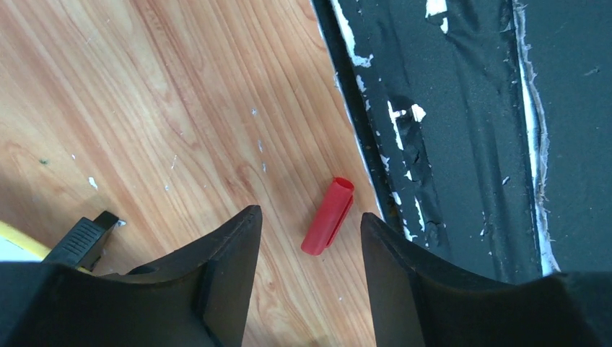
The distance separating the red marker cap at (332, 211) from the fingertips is 1.1 cm.
